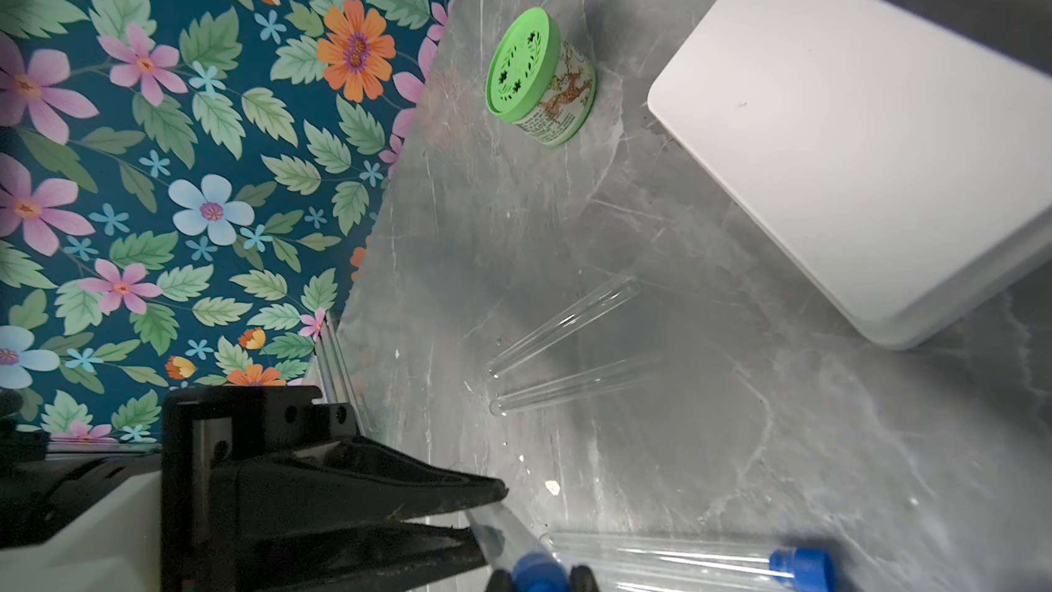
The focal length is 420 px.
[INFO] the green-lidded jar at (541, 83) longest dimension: 8 centimetres
